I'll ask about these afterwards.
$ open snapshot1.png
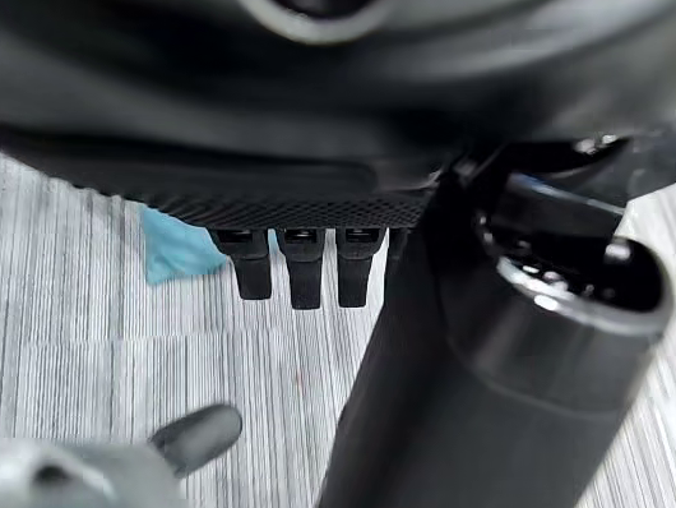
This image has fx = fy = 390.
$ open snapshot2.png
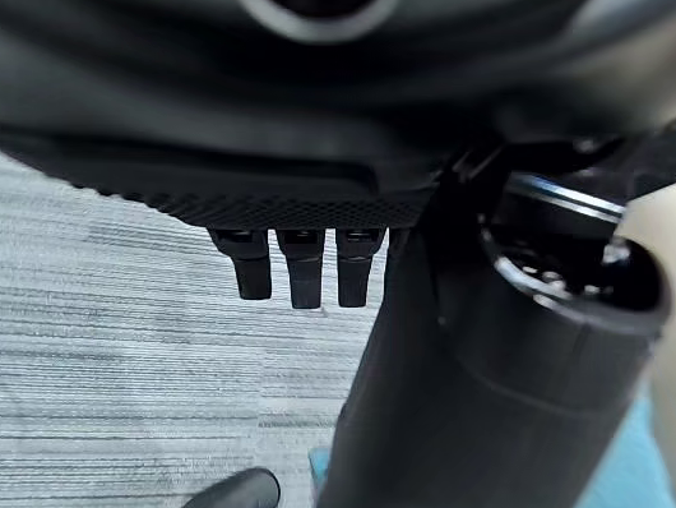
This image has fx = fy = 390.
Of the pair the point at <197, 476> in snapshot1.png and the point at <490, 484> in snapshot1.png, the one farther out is the point at <197, 476> in snapshot1.png.
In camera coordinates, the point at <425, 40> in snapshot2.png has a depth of 5.0 centimeters.
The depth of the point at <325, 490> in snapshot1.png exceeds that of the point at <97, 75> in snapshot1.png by 4.7 centimeters.
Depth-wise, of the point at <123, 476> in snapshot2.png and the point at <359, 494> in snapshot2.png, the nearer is the point at <359, 494> in snapshot2.png.
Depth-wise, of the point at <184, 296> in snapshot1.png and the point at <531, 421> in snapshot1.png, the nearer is the point at <531, 421> in snapshot1.png.
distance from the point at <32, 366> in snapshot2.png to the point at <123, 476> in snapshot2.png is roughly 19.1 centimeters
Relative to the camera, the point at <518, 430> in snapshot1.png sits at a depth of 6.0 centimeters.
